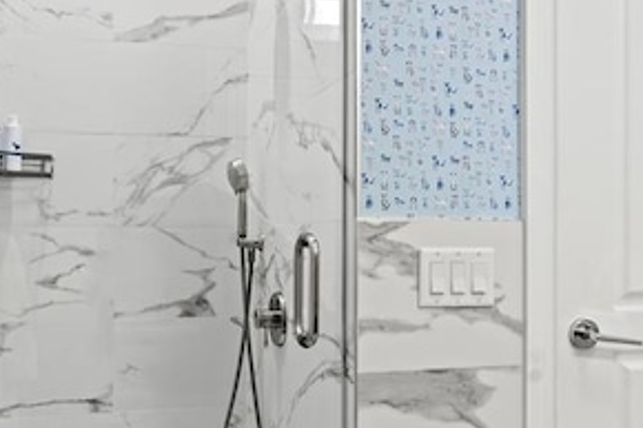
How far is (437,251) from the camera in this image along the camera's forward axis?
1383mm

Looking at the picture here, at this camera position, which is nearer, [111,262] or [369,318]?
[369,318]

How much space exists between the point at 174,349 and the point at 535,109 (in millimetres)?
1264

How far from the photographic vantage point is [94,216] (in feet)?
6.93

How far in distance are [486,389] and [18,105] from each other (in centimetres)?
147

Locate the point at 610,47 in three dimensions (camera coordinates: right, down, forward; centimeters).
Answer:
(55, -32, 148)

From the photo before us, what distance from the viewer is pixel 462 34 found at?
1.42 meters

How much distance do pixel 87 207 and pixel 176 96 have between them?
0.42m

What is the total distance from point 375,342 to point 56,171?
1.17 metres

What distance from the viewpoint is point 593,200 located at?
57.9 inches

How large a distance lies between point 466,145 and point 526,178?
0.43 feet

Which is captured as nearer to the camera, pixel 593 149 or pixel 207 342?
pixel 593 149

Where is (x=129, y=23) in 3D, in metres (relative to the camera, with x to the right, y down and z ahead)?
(-0.56, -0.56, 2.16)

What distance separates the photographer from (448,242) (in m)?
1.39

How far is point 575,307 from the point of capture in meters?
1.46

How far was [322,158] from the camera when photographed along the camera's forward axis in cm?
151

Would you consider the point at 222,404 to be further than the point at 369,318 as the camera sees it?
Yes

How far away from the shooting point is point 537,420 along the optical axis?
4.68 feet

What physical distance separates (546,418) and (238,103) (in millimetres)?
1264

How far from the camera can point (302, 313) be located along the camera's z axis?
5.12 ft

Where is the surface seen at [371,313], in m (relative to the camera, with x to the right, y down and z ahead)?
(0.09, 0.18, 1.35)
